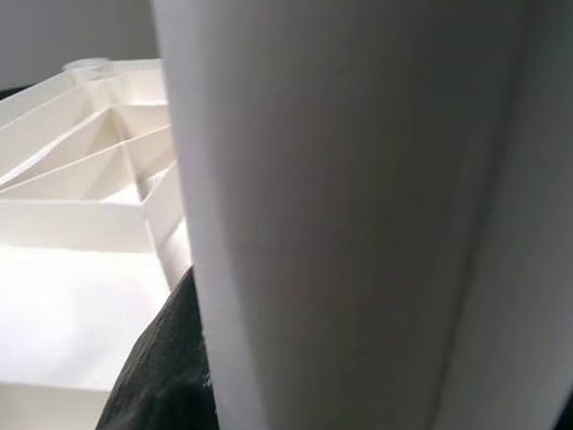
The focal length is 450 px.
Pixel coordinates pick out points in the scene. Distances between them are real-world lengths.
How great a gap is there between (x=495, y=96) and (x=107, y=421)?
59 millimetres

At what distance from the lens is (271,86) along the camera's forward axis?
0.048 metres

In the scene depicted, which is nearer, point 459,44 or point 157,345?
point 459,44

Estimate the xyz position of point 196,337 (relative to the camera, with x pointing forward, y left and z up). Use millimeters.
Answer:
(64, 13, -17)

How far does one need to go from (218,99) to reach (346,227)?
0.020 m

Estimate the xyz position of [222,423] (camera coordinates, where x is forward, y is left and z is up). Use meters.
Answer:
(0.065, 0.009, -0.030)

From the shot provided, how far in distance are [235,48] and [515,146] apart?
0.031m

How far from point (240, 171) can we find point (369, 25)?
22 mm

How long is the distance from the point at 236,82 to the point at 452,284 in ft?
0.111

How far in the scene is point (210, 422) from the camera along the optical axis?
61 mm

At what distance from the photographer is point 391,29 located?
0.136 ft

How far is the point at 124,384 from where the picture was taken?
2.39 inches

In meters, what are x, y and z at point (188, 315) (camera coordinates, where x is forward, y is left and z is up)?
(0.066, 0.014, -0.014)

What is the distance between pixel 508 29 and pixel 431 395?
4.7 centimetres

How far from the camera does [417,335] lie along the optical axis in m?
0.057

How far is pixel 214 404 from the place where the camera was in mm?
62

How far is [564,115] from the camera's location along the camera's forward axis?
0.144 feet

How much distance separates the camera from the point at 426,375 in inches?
2.38

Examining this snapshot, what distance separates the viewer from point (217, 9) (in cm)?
4.7
